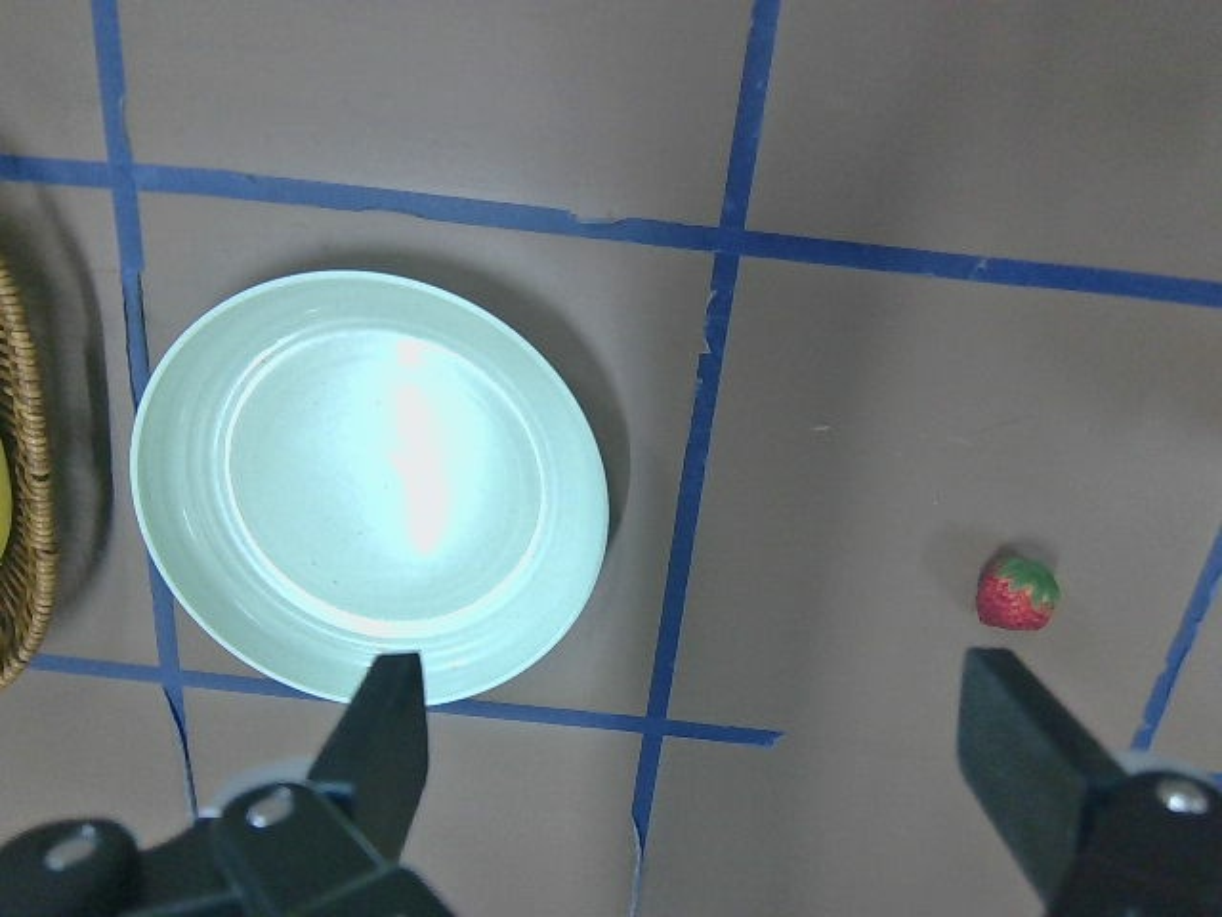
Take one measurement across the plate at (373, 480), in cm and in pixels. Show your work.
Real size ≈ 19.4 cm
Edges: (132, 489), (606, 489)
Size in the image = 606 − 132 = 474 px
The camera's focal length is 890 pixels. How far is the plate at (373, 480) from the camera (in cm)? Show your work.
Distance from the camera = focal length × real size / size in the image = 890 × 19.4 / 474 = 36.4 cm
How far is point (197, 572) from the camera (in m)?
0.387
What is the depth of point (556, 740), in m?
0.443
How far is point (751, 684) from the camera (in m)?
0.428
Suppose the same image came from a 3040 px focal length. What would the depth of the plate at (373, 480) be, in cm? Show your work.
Distance from the camera = focal length × real size / size in the image = 3040 × 19.4 / 474 = 124.4 cm
